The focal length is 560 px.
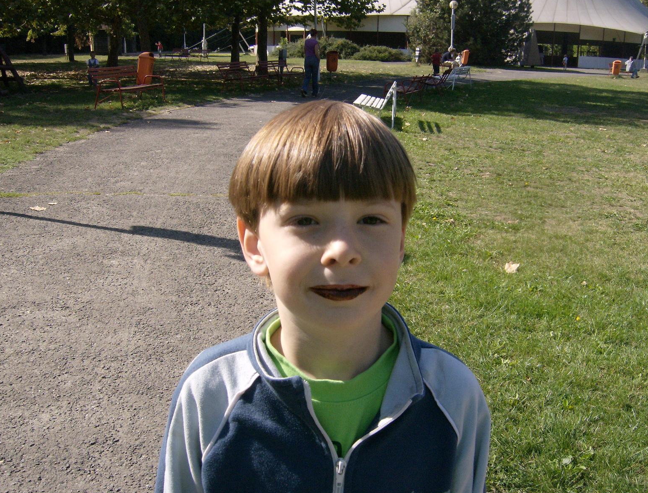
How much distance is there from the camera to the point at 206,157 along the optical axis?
29.5 ft

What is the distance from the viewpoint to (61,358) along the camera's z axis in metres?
3.55

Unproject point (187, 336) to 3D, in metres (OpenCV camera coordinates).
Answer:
(-0.94, 0.62, 3.84)

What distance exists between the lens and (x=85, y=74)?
2184 cm

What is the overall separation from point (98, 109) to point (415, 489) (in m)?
13.3

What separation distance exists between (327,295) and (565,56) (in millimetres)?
56462

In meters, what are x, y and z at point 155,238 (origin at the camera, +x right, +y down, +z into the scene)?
(-1.68, -0.08, 5.57)

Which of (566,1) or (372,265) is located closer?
(372,265)

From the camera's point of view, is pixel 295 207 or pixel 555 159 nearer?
pixel 295 207

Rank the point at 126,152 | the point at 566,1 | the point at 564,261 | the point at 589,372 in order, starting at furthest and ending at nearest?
the point at 566,1 > the point at 126,152 > the point at 564,261 > the point at 589,372

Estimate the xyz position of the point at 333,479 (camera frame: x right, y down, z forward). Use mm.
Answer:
(23, 570, 1367)

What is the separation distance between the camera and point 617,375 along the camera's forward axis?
3.32 m

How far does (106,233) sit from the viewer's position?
18.5 ft

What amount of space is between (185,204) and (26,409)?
3.85 m

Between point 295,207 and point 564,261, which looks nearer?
point 295,207

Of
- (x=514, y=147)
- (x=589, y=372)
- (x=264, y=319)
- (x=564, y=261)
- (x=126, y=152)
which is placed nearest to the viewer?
(x=264, y=319)

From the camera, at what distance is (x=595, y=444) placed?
2.74m

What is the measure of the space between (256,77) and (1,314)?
1626 cm

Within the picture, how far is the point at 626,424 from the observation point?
2.89 m

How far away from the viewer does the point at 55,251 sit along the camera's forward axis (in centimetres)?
519

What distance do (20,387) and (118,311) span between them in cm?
99

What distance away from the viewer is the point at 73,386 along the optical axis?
129 inches

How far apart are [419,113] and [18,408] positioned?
13040 mm
